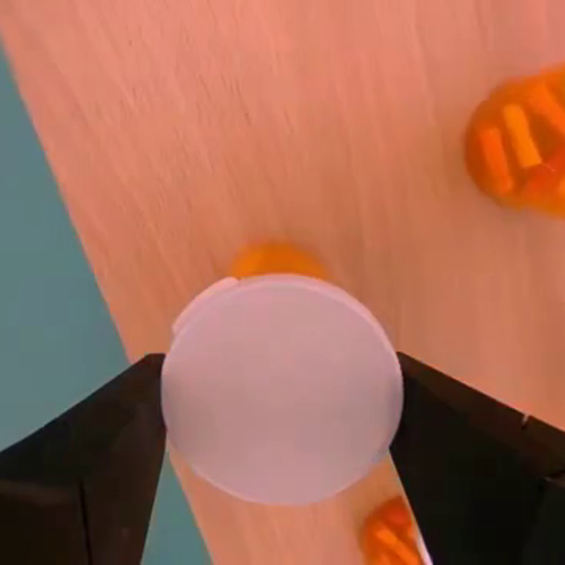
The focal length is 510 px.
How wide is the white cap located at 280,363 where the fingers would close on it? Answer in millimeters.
43 mm.
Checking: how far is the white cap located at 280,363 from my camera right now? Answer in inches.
3.5 in.
